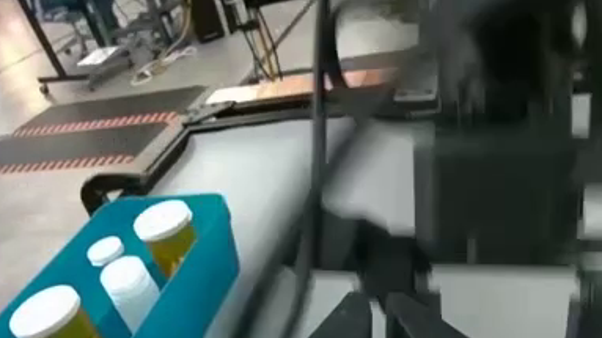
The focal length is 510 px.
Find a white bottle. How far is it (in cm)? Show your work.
Location: (128, 282)
Edge pixels: (114, 302), (151, 279)
Size in the image = √((151 - 114)² + (302 - 279)²) = 44 px
Real size ≈ 3.1 cm
Depth = focal length · real size / size in the image = 510 · 3.1 / 44 = 35.9 cm
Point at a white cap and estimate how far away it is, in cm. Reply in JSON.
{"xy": [51, 307], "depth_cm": 34.4}
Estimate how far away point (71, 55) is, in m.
4.411
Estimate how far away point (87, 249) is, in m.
0.426
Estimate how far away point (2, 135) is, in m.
3.556
